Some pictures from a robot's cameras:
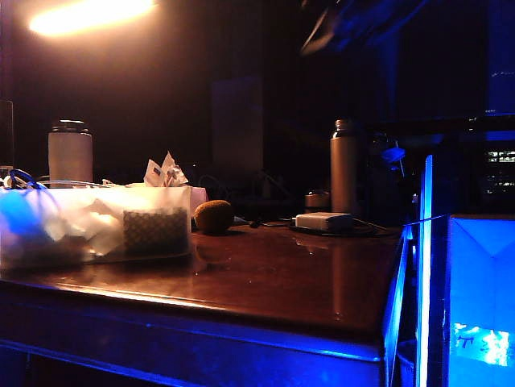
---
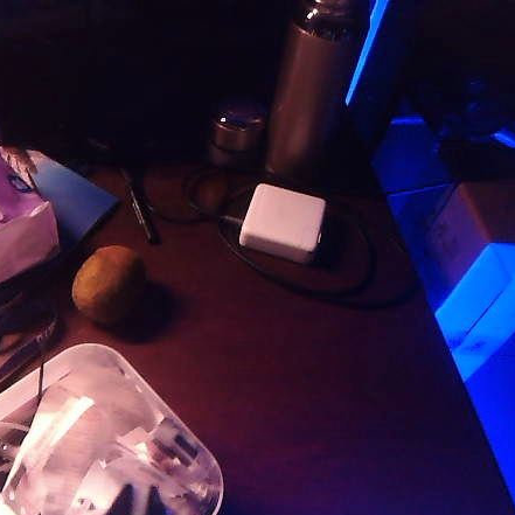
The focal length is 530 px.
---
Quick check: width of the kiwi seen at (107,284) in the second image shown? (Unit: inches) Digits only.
2.4

